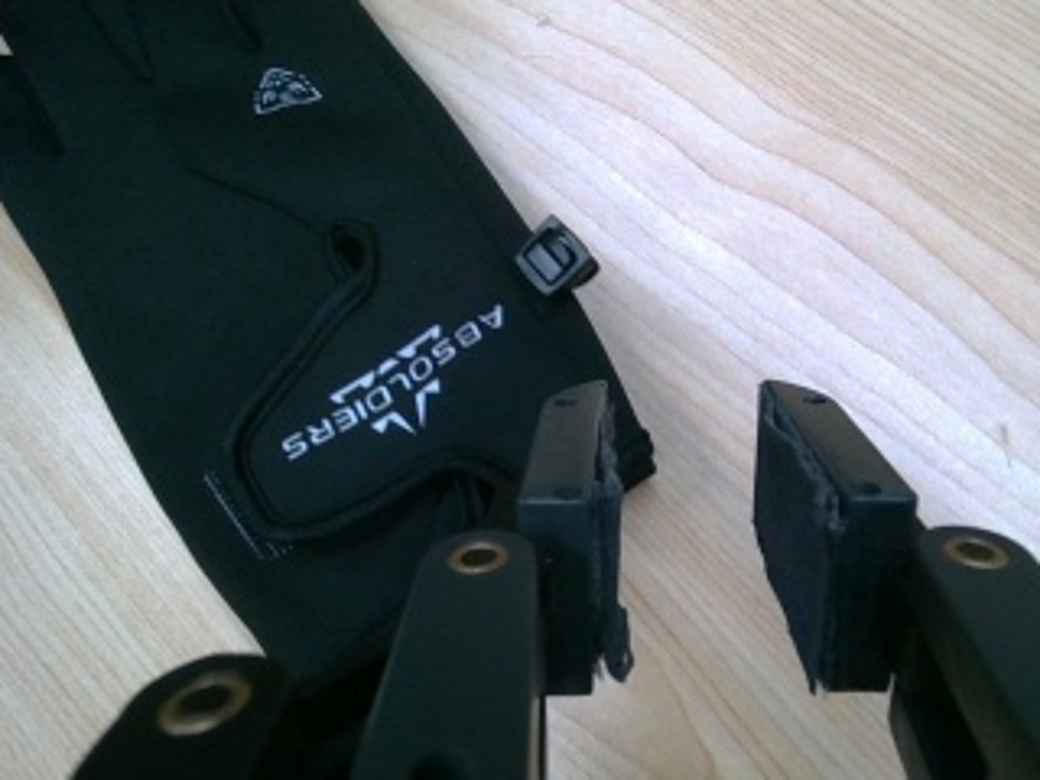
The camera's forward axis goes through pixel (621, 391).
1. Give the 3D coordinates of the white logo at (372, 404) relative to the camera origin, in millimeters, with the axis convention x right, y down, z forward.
(-49, 2, 139)
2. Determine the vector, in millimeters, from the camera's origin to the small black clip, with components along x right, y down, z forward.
(-12, -25, 143)
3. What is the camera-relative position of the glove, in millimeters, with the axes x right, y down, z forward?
(-75, -35, 150)
